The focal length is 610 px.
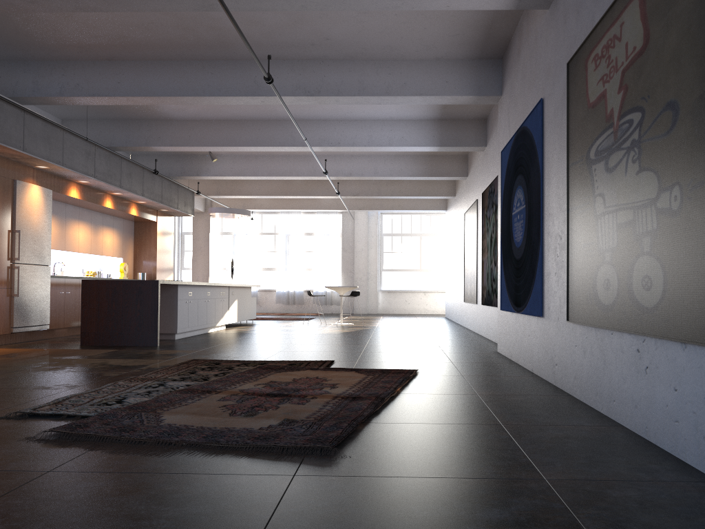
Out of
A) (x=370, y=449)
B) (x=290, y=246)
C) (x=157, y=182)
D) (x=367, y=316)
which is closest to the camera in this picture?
(x=370, y=449)

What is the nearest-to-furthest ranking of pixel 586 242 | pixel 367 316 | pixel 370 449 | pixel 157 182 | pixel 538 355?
pixel 370 449
pixel 586 242
pixel 538 355
pixel 157 182
pixel 367 316

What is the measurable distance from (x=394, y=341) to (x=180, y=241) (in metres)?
15.1

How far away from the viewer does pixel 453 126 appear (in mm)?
11128

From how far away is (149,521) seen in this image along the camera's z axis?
2.15 metres

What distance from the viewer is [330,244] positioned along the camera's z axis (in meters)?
22.6

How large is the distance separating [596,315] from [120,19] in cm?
628

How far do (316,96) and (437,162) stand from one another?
614 cm

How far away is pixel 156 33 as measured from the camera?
7488 mm

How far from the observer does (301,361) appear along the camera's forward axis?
22.5ft

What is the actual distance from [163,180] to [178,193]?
970 millimetres

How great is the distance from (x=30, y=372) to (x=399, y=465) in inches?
183

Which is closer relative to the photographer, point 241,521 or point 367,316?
point 241,521

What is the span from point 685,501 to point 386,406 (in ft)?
7.44

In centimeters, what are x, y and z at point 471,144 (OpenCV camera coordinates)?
(170, -243, 1111)

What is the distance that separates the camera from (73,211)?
11.8 meters

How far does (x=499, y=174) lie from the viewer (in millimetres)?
8368

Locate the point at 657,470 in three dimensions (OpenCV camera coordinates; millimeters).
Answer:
(1289, 888, 2817)

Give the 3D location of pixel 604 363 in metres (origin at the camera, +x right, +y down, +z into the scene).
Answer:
(1.52, 0.58, 4.10)

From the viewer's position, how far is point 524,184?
6.65 m

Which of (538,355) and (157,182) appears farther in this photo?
(157,182)

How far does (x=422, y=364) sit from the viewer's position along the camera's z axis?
6.84 metres

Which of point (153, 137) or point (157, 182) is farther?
point (157, 182)
